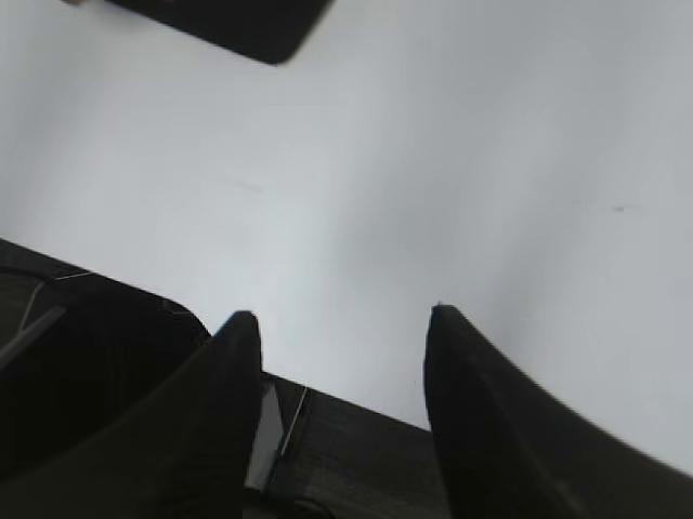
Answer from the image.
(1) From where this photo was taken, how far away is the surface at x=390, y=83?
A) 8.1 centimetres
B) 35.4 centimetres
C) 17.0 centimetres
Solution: B
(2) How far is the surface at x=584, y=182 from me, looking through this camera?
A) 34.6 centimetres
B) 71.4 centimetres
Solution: A
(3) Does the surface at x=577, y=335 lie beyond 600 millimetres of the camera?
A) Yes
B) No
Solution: B
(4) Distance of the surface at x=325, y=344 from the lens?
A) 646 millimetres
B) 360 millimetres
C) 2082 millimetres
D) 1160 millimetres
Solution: B
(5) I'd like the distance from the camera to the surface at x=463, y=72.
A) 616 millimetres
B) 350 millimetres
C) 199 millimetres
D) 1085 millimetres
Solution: B
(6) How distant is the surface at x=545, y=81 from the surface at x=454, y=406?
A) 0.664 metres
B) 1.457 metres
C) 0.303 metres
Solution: C
